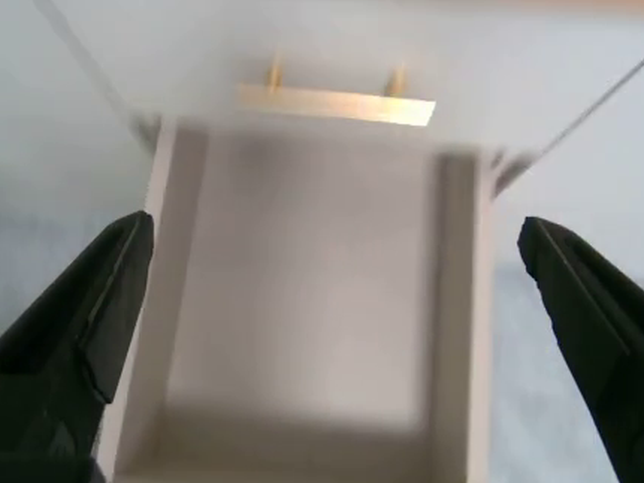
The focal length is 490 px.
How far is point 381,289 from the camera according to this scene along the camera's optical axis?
0.63 m

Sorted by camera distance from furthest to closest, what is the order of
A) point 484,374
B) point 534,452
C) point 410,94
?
1. point 534,452
2. point 484,374
3. point 410,94

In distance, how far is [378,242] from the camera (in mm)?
640

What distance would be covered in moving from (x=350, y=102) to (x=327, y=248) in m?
0.30

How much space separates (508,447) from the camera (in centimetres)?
93.2

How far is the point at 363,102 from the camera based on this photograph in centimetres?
35.2

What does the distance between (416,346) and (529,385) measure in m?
0.47

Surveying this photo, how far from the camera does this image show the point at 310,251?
0.64 m

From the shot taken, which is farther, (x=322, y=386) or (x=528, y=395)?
(x=528, y=395)

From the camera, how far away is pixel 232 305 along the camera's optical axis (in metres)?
0.62

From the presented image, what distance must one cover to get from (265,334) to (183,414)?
139 millimetres

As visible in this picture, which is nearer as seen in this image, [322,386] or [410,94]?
[410,94]

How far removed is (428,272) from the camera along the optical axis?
0.64 m

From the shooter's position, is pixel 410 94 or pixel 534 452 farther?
pixel 534 452

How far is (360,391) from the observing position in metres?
0.60

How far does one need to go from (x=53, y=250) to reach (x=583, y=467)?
1132mm

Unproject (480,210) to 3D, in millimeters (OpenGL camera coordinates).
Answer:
(159, 32, -497)

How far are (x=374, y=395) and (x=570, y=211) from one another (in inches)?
12.11

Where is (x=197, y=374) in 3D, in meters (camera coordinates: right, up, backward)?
(-0.155, -0.166, -0.600)

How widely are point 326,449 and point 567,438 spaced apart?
23.47 inches

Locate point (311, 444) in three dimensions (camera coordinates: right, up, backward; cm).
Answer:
(-1.3, -24.5, -58.6)

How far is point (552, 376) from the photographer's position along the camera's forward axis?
96.1cm

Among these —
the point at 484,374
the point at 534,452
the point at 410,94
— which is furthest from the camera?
the point at 534,452
